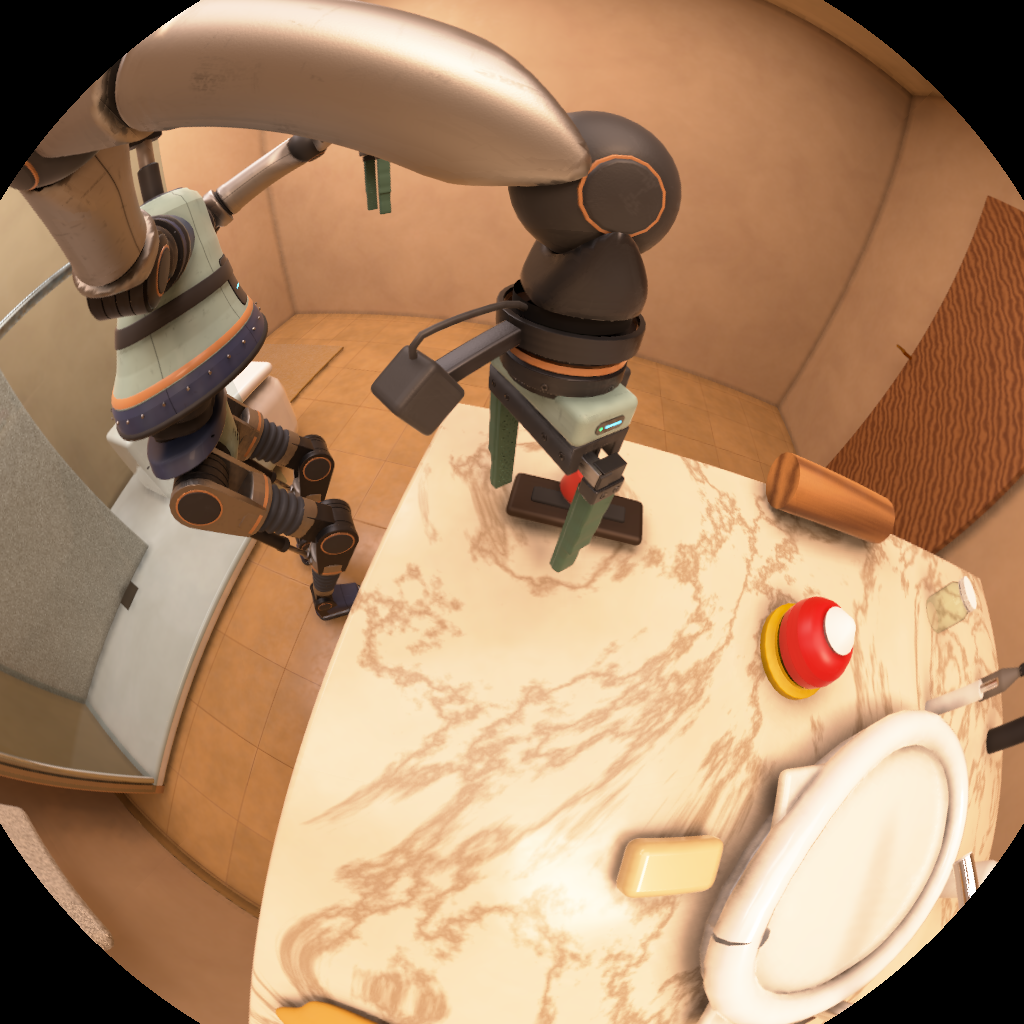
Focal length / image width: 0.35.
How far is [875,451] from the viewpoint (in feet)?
3.553

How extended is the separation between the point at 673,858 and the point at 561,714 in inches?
5.88

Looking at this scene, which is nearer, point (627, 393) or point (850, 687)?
point (627, 393)

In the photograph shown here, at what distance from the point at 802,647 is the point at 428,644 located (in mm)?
321

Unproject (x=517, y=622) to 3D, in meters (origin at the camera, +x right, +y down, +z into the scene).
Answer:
(0.004, 0.089, 0.282)

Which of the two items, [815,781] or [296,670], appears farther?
[296,670]

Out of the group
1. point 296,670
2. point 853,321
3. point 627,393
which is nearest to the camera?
point 627,393

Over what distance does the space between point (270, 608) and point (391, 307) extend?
2.223m

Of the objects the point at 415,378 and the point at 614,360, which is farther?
the point at 614,360

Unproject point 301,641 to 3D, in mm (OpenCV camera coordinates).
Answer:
(-736, 453, 1059)

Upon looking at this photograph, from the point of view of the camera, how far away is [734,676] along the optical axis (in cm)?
26.0

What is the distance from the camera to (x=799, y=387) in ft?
6.080

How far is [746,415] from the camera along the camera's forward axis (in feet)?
6.571

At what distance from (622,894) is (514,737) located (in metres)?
0.168

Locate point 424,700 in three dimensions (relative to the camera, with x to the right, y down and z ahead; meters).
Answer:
(-0.066, 0.142, 0.241)

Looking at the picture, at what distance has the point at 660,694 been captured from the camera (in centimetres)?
25.2

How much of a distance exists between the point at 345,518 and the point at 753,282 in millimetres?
2431

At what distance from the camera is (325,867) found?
149mm

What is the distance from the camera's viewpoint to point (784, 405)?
80.37 inches

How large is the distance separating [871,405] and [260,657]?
2.984 metres

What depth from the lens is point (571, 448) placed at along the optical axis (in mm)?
166

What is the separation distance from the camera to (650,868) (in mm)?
148

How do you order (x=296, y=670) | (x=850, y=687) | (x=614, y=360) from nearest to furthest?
(x=614, y=360), (x=850, y=687), (x=296, y=670)
